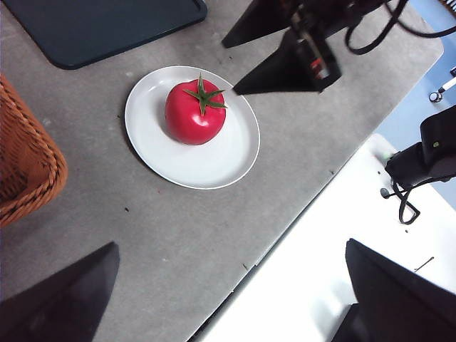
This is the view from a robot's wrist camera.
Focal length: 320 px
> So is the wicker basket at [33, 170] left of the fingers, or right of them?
left
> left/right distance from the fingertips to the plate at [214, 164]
left: 2.6 centimeters
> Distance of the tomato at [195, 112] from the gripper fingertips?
29.3 centimeters
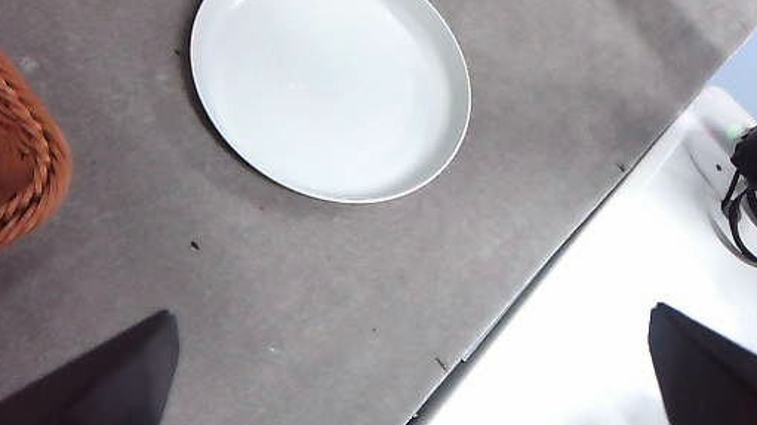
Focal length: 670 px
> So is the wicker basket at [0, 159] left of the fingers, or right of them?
left
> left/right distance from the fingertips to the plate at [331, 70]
left: 5.8 centimeters
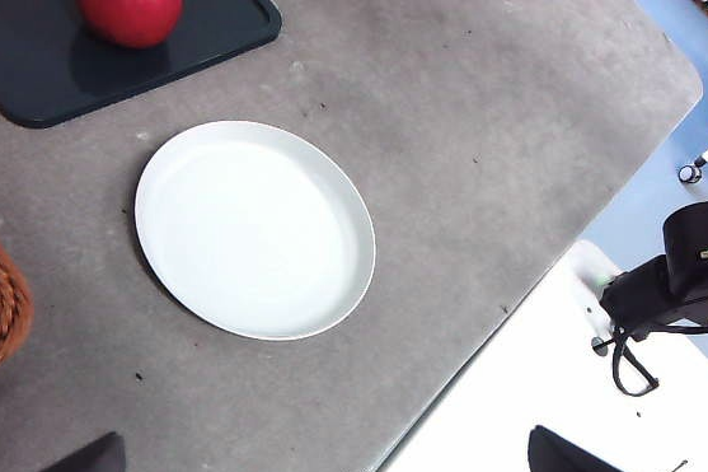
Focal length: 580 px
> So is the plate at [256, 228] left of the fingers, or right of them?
left
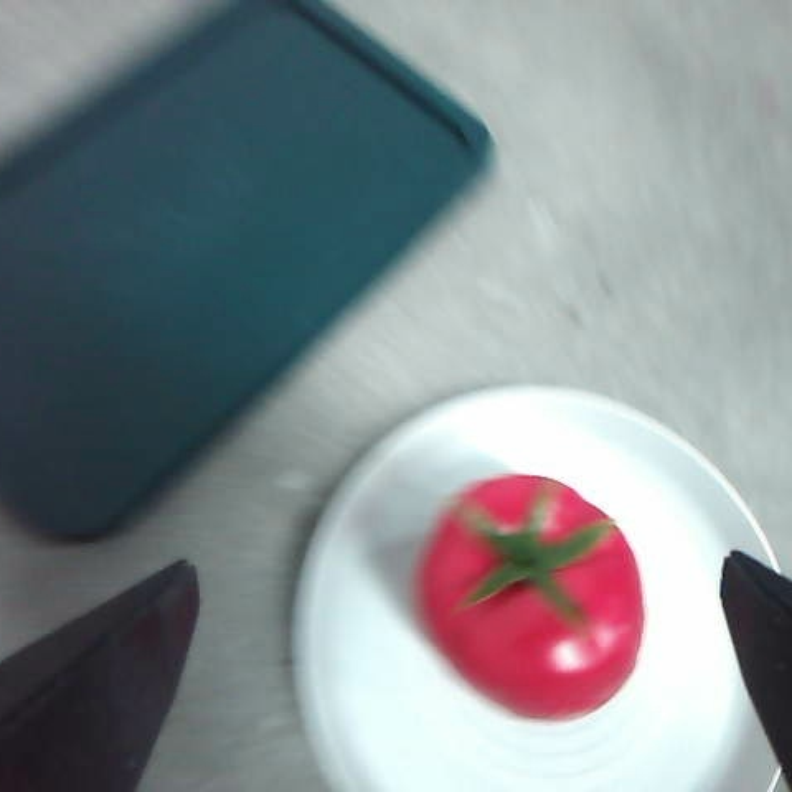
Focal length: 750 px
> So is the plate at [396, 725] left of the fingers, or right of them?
left
